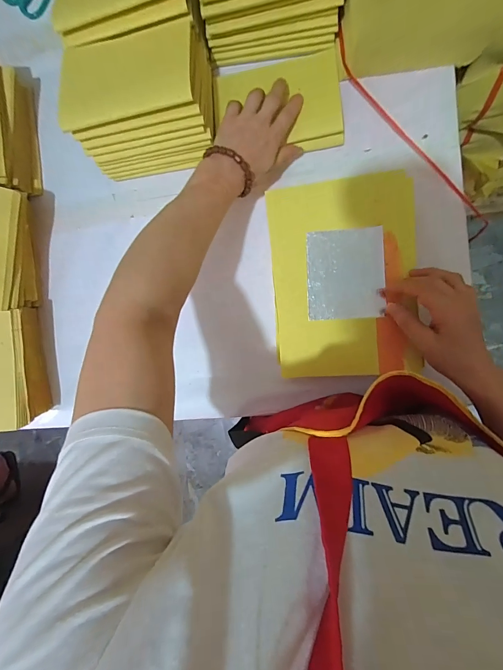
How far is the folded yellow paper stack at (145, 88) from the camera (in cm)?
41.3
